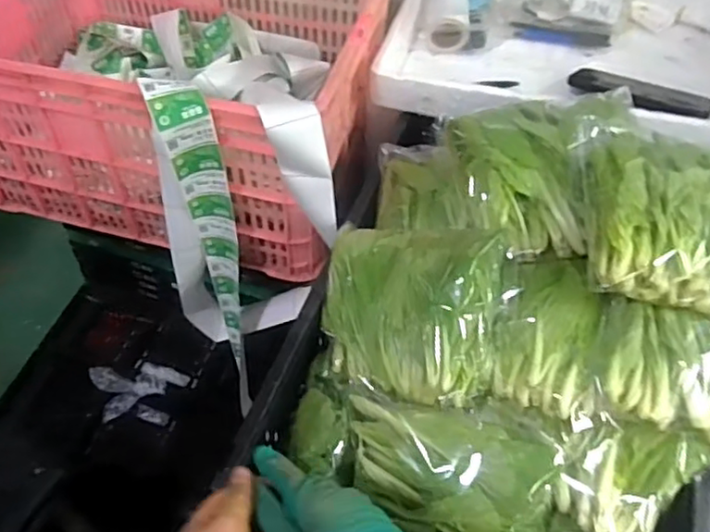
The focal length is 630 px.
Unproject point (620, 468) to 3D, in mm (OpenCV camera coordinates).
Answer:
(226, 173, 581)

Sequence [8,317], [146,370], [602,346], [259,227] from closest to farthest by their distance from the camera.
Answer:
[602,346] < [259,227] < [146,370] < [8,317]

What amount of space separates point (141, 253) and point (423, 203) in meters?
0.81

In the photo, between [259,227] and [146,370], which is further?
[146,370]

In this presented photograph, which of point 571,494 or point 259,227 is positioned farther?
point 259,227

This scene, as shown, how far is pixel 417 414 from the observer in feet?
1.98

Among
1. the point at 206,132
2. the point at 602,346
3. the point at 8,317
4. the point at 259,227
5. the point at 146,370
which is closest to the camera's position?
the point at 602,346

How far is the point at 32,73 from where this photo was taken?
724 millimetres

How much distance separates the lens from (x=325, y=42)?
3.333 ft

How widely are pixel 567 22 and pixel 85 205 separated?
759mm

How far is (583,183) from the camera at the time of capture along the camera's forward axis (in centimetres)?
62.0

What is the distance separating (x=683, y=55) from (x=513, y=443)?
645 mm

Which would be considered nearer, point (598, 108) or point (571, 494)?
point (571, 494)

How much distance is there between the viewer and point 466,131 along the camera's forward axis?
687mm

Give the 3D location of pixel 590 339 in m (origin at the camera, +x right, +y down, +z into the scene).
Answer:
(0.214, 0.065, 0.608)

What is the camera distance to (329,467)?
61.9 centimetres

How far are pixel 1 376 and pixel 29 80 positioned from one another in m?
0.99

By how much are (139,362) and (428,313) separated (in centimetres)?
92.6

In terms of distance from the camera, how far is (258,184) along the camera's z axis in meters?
0.78

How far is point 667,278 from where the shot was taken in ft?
1.85

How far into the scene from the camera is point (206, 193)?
2.478 ft

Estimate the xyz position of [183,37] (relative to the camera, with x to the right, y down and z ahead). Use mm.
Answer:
(-292, -390, 1020)

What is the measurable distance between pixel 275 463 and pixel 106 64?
84.3 cm
